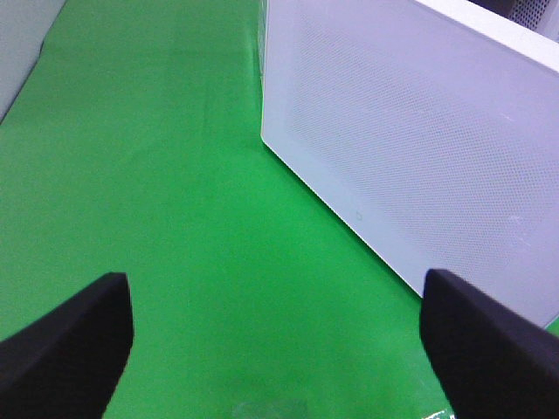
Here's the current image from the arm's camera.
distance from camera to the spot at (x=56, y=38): 676 mm.
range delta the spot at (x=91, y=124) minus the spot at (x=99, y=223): 103 mm.
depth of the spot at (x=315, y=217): 457 mm.
